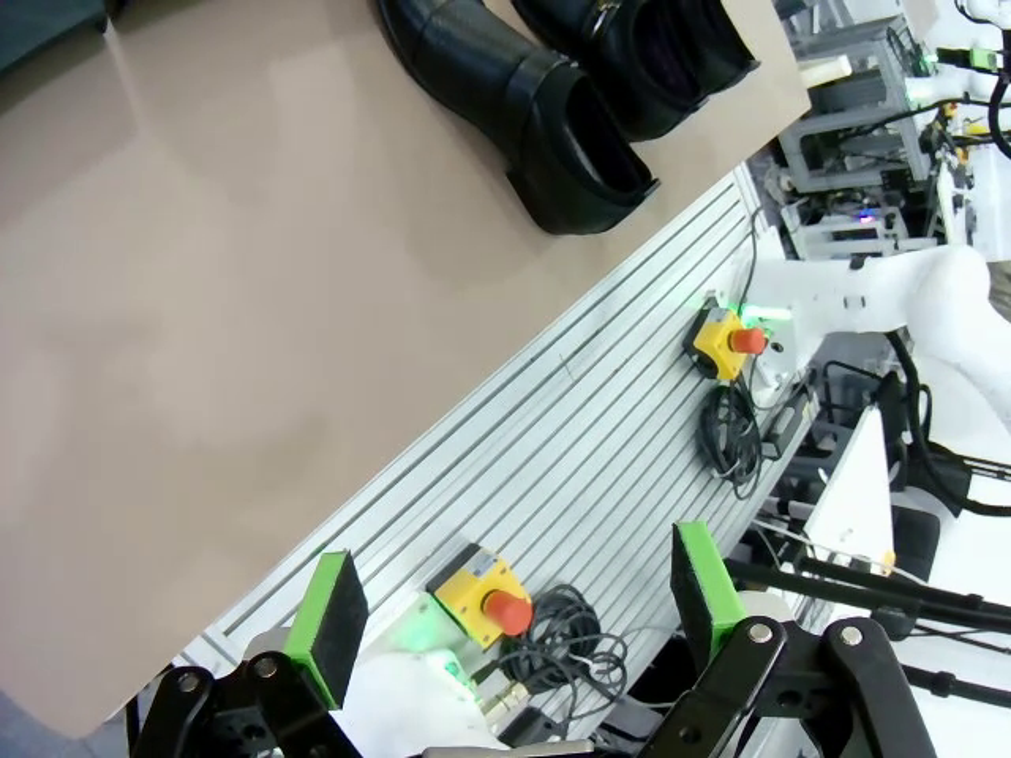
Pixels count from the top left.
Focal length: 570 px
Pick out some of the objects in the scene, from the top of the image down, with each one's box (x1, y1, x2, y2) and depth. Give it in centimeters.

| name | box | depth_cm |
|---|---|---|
| black leather shoe | [378, 0, 657, 234] | 36.8 |
| black leather shoe | [513, 0, 706, 141] | 40.7 |
| black leather shoe | [662, 0, 758, 93] | 47.7 |

